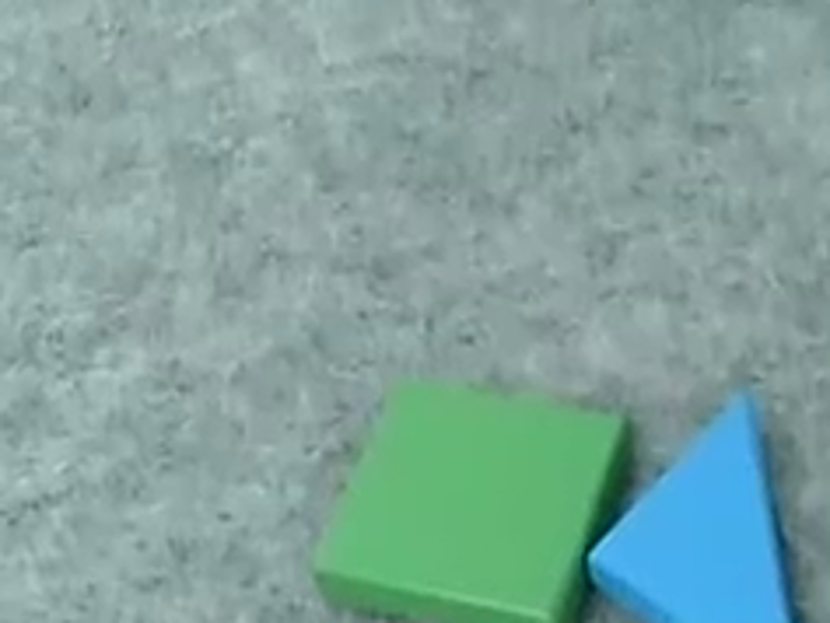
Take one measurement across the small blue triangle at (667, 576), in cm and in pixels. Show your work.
Physical span ~ 2.2 cm
Edges: (600, 589), (786, 555)
Span in the image = sqrt((786 - 600)**2 + (589 - 555)**2) = 189 px
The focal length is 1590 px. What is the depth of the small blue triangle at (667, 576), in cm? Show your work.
Distance from the camera = focal length * physical span / span in the image = 1590 * 2.2 / 189 = 18.5 cm
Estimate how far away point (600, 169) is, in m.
0.238
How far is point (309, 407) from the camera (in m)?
0.217
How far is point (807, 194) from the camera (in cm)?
23.0
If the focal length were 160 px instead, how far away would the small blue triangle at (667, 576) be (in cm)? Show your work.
Distance from the camera = focal length * physical span / span in the image = 160 * 2.2 / 189 = 1.9 cm
